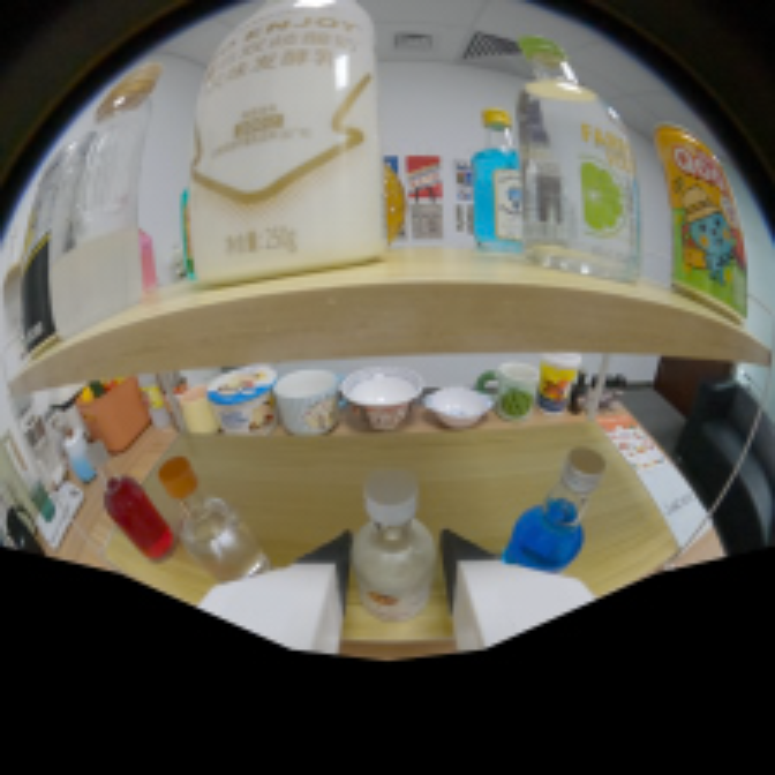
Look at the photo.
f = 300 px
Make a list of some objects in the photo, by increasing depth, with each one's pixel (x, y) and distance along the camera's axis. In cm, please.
- blue liquid bottle: [544, 538]; 11.2 cm
- clear bottle with orange cap: [212, 531]; 11.6 cm
- blue liquid bottle: [496, 167]; 12.0 cm
- white ceramic cup: [306, 399]; 49.7 cm
- green and white mug: [513, 385]; 52.6 cm
- ceramic bowl: [458, 406]; 57.4 cm
- ceramic bowl: [385, 396]; 57.9 cm

